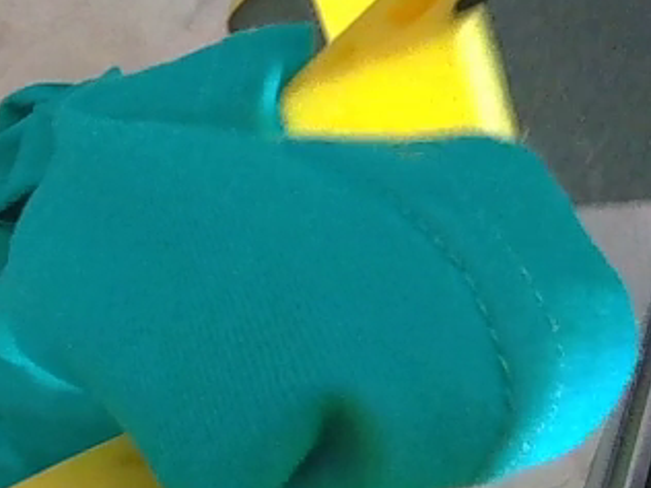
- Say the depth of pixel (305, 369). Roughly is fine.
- 7 cm
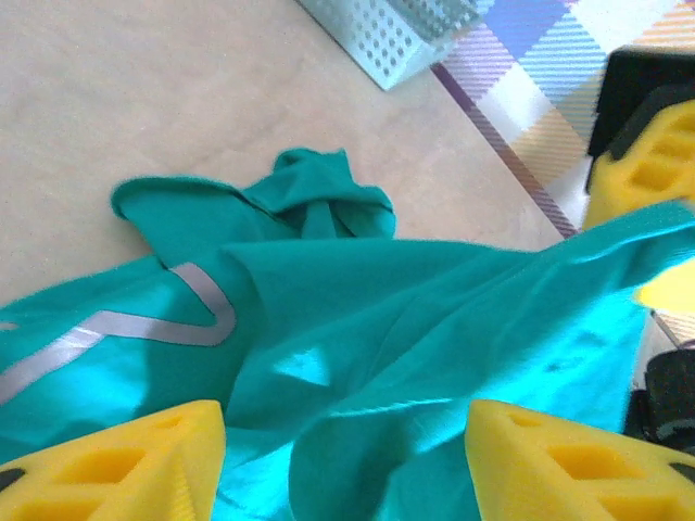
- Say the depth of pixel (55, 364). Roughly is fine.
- 20 cm
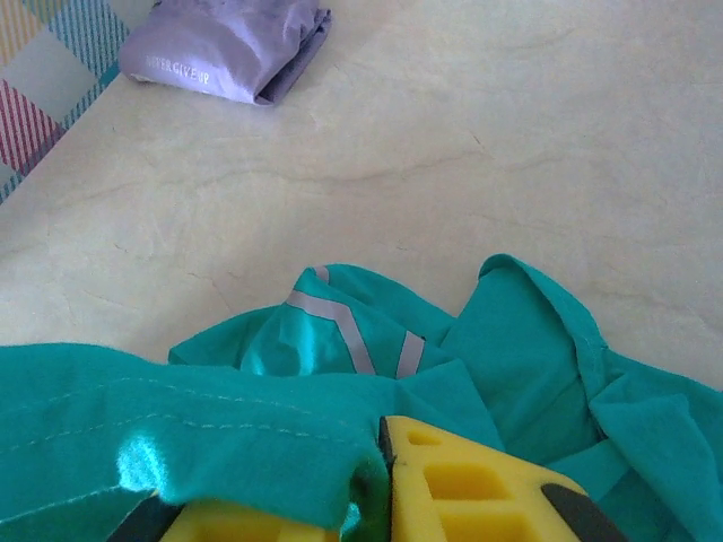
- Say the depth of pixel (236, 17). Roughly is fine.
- 48 cm
